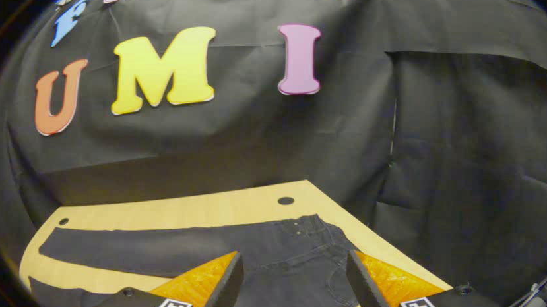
(1) Which lies at the greater depth: the surface at (125, 126) or the surface at (200, 233)?
Solution: The surface at (125, 126).
(2) Camera distance of the surface at (207, 239), in inches?
Solution: Roughly 18.4 inches.
(3) Depth reading at the surface at (270, 101), in inches?
Solution: Roughly 28.4 inches.
(4) how far between the surface at (260, 298) and the surface at (207, 239)
(Unit: inches)
Solution: Roughly 9.3 inches.
(5) Given 18 inches, is the surface at (260, 298) nearer the camera than that?
Solution: Yes.
(6) is the camera less than 60 inches away from the surface at (414, 59)
Solution: Yes.
(7) Work out how far the surface at (125, 126) is from the surface at (414, 59). (Unit: inches)
Solution: Roughly 44.9 inches.
(8) Camera distance of the surface at (449, 213), in inches?
Solution: Roughly 23.4 inches.
